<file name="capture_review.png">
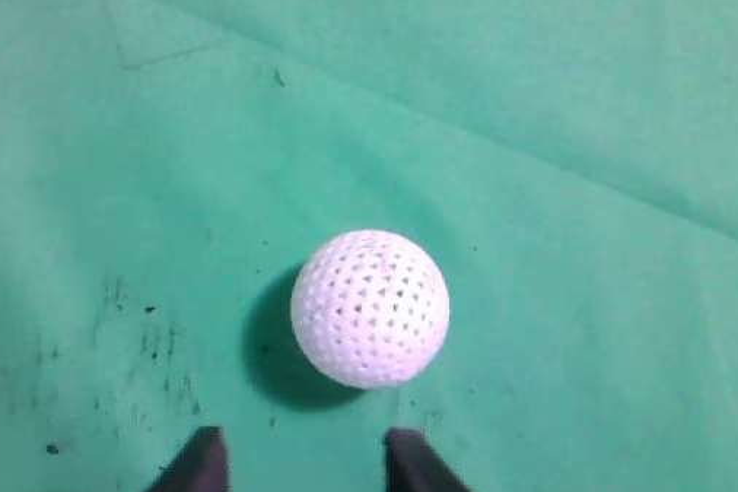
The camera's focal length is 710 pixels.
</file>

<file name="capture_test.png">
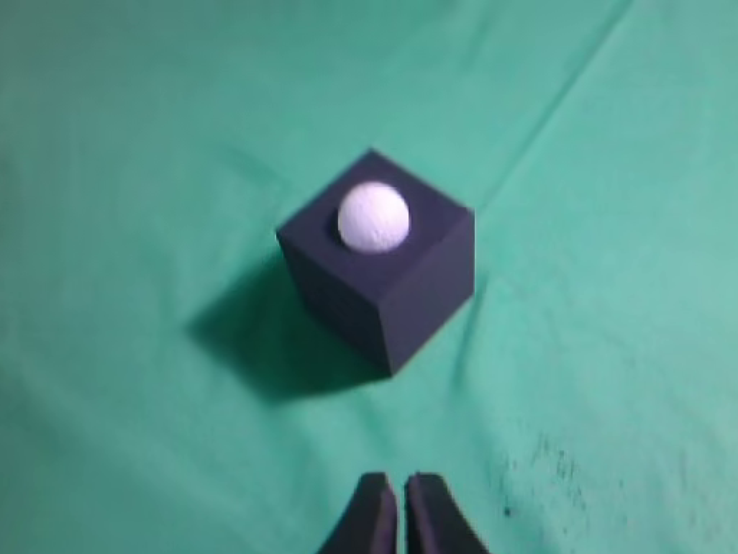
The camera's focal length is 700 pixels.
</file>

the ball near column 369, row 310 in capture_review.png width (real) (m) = 0.040
